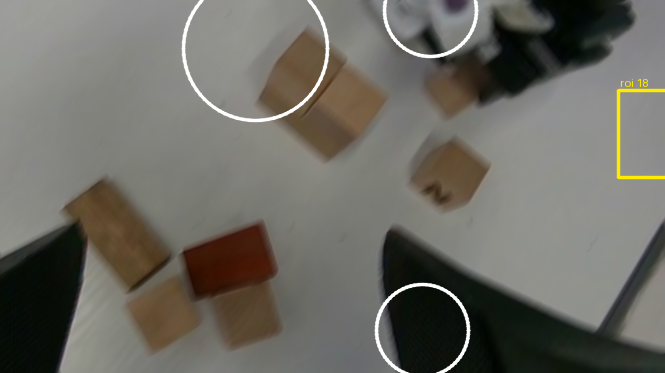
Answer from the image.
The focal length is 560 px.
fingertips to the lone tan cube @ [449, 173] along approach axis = 135mm
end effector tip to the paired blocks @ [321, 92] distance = 174mm
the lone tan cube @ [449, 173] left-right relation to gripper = right
